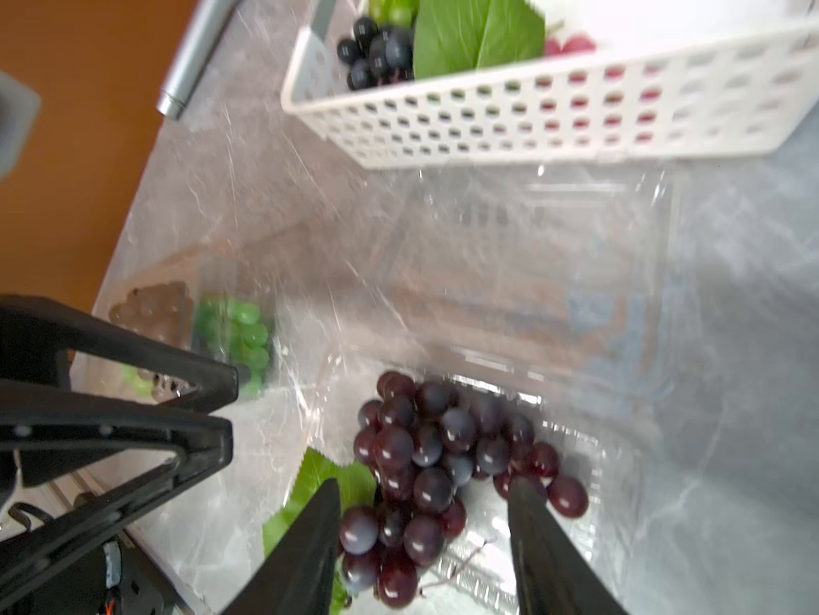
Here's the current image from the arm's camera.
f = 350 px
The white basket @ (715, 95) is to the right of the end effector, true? yes
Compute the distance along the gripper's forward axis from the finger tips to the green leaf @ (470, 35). 0.159 meters
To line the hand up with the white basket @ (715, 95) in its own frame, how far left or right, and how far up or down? right 0.120 meters / up 0.095 meters
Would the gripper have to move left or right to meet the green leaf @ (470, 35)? right
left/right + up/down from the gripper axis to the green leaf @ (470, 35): right 0.023 meters / up 0.123 meters
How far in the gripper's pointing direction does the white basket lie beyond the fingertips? 0.101 meters
